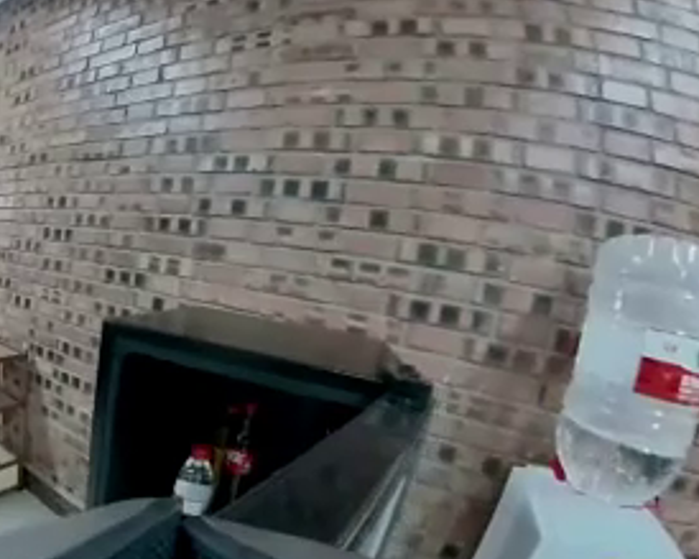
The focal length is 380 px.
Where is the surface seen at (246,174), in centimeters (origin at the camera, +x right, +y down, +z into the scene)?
(-26.1, -28.5, 100.9)

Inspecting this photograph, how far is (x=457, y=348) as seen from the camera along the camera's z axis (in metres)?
0.91

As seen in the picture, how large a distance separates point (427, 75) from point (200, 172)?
2.106 ft

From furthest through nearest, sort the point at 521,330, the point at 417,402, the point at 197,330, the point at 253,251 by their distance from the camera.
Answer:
the point at 253,251
the point at 521,330
the point at 197,330
the point at 417,402

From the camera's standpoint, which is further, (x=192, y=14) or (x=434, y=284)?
(x=192, y=14)

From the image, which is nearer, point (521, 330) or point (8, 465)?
point (521, 330)

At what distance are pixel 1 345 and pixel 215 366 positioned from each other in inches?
57.83

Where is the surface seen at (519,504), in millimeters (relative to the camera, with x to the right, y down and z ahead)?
(349, 402, 706)

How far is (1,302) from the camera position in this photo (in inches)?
47.62

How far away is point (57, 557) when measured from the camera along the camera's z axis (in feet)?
0.17

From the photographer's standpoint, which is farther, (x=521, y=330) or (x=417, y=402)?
(x=521, y=330)

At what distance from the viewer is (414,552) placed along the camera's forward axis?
903mm

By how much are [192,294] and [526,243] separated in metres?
0.84

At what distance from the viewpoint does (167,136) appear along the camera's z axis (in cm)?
105.8

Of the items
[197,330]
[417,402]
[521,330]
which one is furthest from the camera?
[521,330]

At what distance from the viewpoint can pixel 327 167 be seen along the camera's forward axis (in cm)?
97.1

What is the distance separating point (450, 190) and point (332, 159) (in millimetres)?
282

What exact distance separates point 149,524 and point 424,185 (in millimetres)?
927

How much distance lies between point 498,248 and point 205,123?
82.6 centimetres

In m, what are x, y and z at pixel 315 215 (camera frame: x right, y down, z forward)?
(-0.080, -0.158, 0.975)

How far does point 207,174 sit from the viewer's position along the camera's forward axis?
3.374 ft

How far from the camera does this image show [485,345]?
2.955 feet

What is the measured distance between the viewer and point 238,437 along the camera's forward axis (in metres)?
0.63
